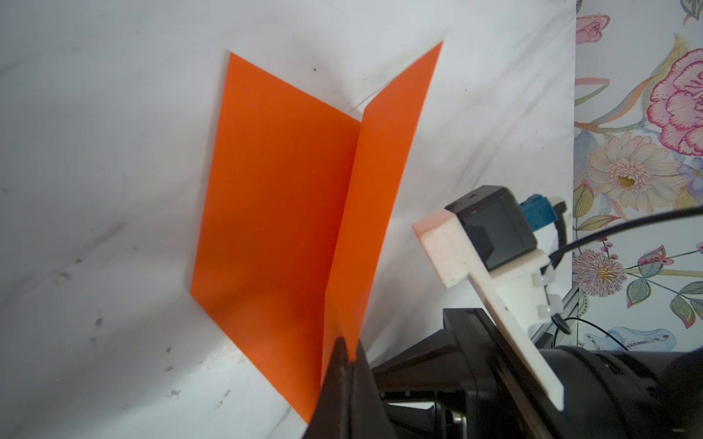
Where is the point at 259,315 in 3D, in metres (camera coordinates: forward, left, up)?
(0.122, 0.044, -0.047)

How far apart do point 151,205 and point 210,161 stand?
0.027 metres

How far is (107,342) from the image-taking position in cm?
9.0

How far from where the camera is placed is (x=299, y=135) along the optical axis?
13.0 cm

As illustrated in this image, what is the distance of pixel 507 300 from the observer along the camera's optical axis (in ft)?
0.394

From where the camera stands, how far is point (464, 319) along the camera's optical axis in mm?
161

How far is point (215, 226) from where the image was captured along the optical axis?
109 mm

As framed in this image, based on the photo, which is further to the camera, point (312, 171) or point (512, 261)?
point (312, 171)

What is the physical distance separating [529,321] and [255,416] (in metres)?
0.147

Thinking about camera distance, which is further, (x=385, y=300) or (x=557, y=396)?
(x=385, y=300)

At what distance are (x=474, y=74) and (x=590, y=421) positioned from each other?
0.815 ft

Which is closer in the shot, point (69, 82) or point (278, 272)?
point (69, 82)

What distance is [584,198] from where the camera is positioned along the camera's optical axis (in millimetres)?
505

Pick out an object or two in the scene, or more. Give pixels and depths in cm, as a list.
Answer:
- sheet [274, 212]: 12.4 cm

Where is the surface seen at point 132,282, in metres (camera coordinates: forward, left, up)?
(0.094, 0.082, -0.025)

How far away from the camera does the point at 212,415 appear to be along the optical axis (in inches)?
4.42

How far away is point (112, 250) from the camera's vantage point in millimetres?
90

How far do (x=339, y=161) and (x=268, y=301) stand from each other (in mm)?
81
